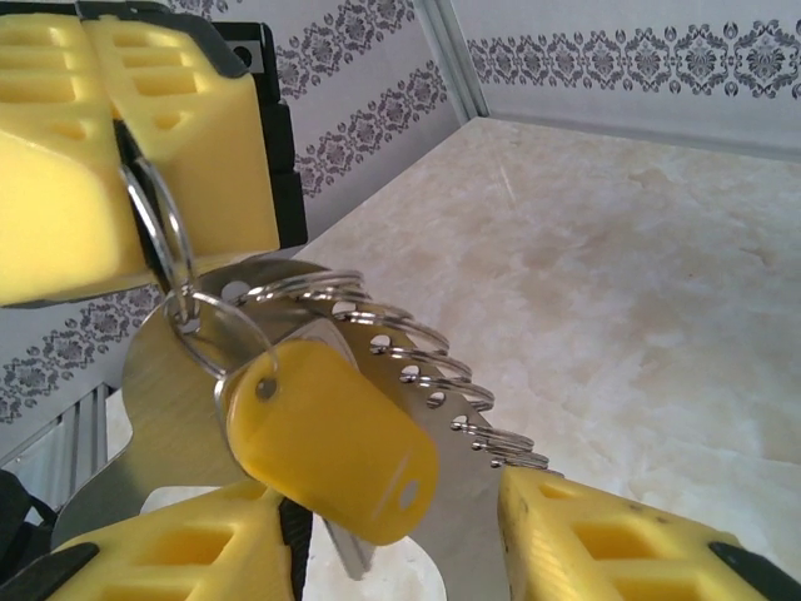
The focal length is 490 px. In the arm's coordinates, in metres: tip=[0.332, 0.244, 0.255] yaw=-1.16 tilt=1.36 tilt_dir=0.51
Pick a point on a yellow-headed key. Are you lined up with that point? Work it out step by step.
Yellow-headed key: at (332, 438)
Where the gripper would land if it went straight down: (404, 491)
Offset right in the image ≈ -0.003 m
Offset up in the image ≈ -0.001 m
Image right, in the arm's axes = (cos(yaw), sin(yaw)) = (cos(-1.16), sin(-1.16)) = (0.399, -0.917)
Image up, in the arm's axes = (-sin(yaw), cos(yaw)) = (0.917, 0.399)
Move = offset right · image right + offset up · image up = -0.003 · (0.399, -0.917) + (-0.001) · (0.917, 0.399) = (-0.002, 0.002) m
New position = tip + move = (0.332, 0.244) + (-0.002, 0.002) = (0.330, 0.246) m
Distance to move = √((-0.002)² + 0.002²) = 0.003 m
Lined up (within 0.02 m)? 0.003 < 0.02, so yes
